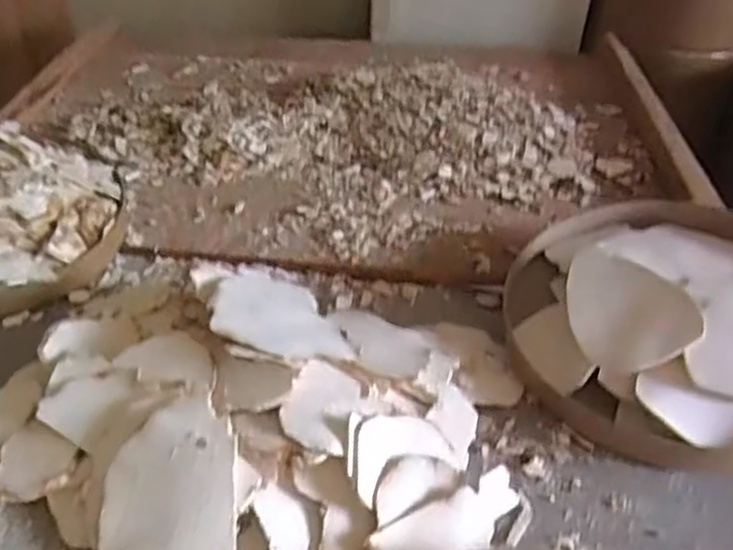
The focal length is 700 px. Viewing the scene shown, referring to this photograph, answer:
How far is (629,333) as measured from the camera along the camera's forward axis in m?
0.62

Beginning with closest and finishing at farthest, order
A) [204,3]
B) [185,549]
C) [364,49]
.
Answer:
[185,549], [364,49], [204,3]

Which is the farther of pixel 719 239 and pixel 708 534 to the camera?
pixel 719 239

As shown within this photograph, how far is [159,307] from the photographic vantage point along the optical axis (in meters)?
0.67

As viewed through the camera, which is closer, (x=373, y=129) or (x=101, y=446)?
(x=101, y=446)

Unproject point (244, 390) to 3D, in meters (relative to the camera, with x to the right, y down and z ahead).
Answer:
(-0.099, 0.093, 0.556)

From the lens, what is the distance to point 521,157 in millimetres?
941

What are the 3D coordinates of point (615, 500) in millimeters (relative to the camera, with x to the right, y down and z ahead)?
(198, 179, 564)

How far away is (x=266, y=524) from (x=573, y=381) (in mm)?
296

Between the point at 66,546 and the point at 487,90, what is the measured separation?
84.2 cm

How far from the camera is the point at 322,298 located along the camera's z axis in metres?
0.76

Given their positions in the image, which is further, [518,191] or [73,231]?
[518,191]

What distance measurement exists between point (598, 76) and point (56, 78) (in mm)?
898

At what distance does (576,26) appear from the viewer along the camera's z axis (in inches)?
53.07

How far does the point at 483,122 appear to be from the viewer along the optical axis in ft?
3.23

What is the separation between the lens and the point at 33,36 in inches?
56.19

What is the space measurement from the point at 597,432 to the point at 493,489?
13.4cm

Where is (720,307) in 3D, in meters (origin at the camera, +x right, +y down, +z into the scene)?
(0.308, 0.028, 0.625)

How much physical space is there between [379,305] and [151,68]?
0.71 meters

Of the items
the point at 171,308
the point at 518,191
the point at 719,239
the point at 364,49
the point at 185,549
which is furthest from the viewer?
the point at 364,49

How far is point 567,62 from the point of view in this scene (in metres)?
1.27

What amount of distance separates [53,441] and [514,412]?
0.39m

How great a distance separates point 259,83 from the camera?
45.05 inches
